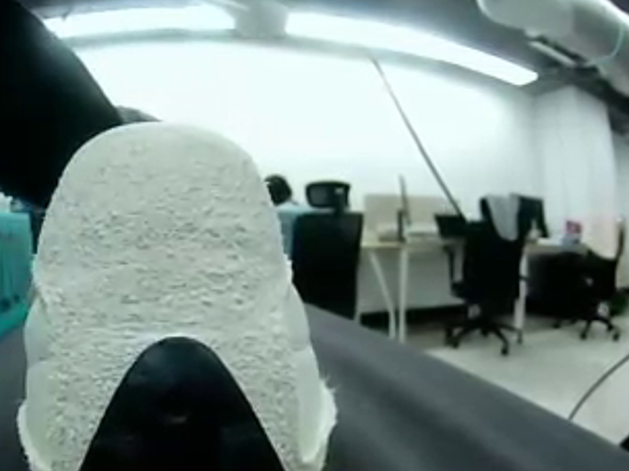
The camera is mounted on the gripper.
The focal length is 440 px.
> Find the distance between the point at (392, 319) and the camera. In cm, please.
Roughly 322 cm.
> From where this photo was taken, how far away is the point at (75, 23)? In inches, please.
The point at (75, 23) sits about 99 in away.
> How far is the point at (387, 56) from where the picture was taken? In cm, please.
Maybe 386 cm.
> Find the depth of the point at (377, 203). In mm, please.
Approximately 3670 mm.
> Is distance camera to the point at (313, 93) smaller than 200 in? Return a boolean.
true
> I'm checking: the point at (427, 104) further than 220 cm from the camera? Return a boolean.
true
